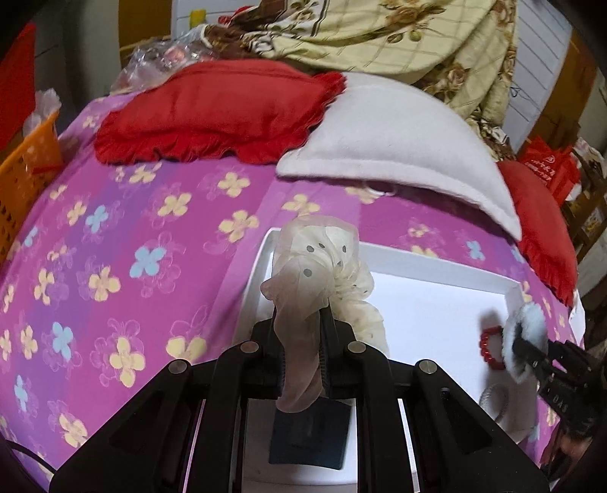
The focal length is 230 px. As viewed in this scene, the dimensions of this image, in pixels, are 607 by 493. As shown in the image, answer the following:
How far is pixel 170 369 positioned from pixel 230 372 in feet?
0.071

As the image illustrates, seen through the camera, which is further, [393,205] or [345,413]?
[393,205]

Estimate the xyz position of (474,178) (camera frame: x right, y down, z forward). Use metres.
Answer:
(0.246, -0.099, 0.252)

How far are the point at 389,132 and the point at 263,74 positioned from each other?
20.5 cm

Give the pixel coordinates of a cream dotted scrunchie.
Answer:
[323,273]

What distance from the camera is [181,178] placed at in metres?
0.253

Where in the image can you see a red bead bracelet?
[489,347]

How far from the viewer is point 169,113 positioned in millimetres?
251

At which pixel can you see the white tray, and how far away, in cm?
(436, 263), 20.4 cm

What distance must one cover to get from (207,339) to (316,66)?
648 mm

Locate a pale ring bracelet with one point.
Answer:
(493, 402)

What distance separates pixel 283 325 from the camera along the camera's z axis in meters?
0.104

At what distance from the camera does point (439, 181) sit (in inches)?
10.03

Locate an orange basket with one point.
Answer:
(23, 171)

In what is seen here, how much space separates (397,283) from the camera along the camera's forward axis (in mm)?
216

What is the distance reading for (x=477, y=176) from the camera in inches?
9.88

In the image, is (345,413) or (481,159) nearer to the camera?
(345,413)

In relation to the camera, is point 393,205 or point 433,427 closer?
point 433,427

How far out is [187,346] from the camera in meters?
0.153

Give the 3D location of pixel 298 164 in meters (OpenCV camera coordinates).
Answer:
(-0.002, -0.097, 0.260)

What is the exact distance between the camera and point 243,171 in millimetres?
274

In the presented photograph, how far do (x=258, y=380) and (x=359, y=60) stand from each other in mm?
767

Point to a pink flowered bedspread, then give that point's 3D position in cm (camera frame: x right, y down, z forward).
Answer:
[125,266], at (-16.8, 1.7, 17.9)
